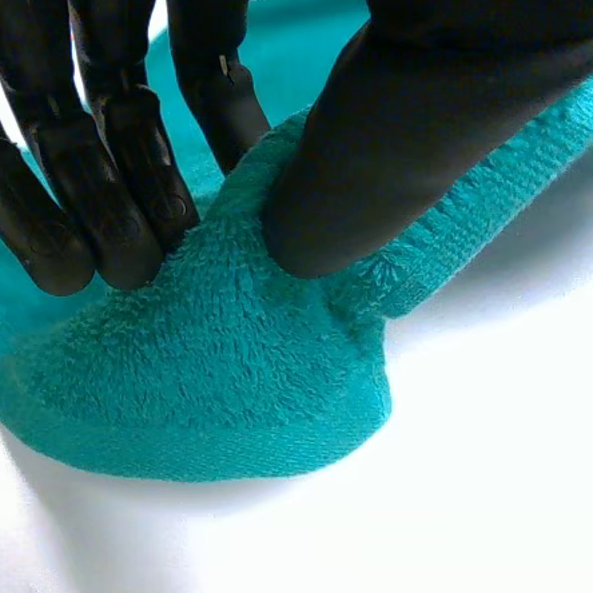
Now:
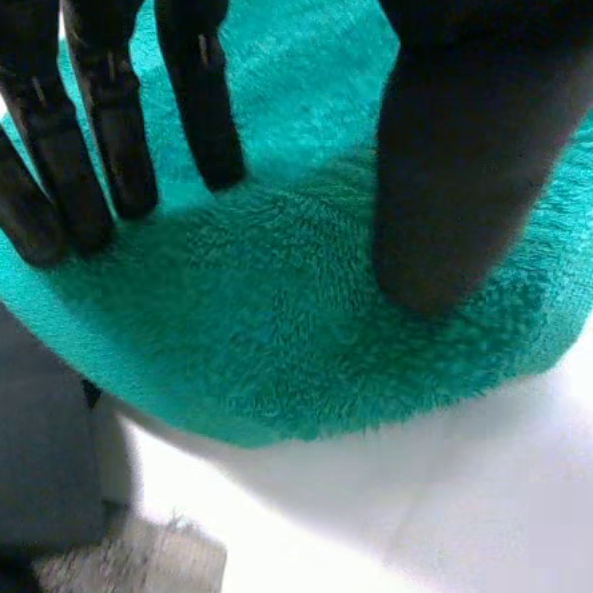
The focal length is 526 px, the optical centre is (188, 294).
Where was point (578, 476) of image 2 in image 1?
[129, 497]
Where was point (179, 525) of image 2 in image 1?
out of view
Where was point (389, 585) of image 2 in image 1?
[34, 525]
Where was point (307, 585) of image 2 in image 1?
out of view
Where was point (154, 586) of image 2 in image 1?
out of view
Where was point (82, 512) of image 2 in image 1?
out of view
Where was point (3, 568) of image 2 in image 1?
out of view
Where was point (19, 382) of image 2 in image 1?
out of view
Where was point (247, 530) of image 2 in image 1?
out of view
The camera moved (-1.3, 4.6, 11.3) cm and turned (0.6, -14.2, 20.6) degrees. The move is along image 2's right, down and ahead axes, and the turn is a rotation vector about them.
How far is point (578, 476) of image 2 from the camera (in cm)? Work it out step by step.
In image 1: (129, 497)
Lens distortion: small
With the camera's turn undone = (129, 497) rotated by (-0.6, 14.2, -20.6) degrees = (336, 492)
Parallax in x = 336 - 578 = -242 px
Pixels from centre = 336 - 188 = 148 px
Depth = (focal length · move right - pixels from centre · move ahead) / parallax = (526 · (-1.3) - 148 · 11.3) / (-242) = (-683.8 - 1672.4) / (-242) = -2356.2 / (-242) = 9.7 cm
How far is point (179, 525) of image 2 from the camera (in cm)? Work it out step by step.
In image 1: out of view, so can't triangulate
Depth ≈ 13.3 cm
